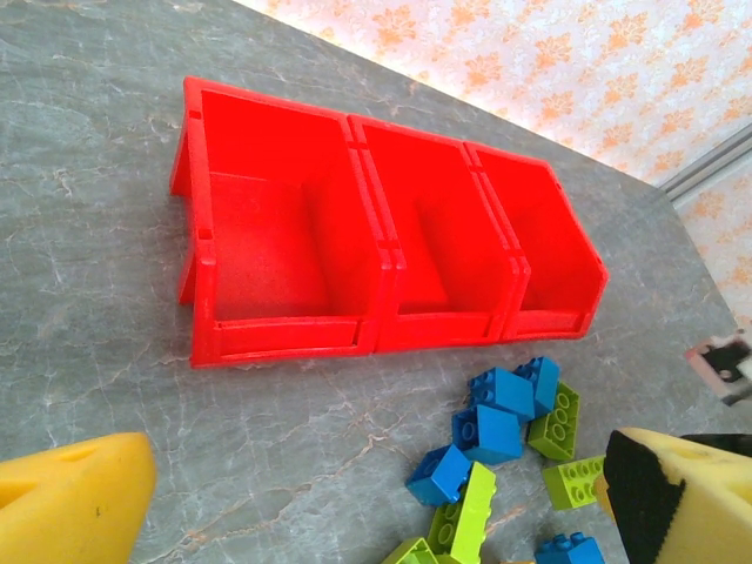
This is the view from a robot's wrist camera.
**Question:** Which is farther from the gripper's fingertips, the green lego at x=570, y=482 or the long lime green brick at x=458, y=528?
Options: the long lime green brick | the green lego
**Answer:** the green lego

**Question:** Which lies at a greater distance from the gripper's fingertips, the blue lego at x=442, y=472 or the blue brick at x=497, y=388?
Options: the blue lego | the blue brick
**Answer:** the blue brick

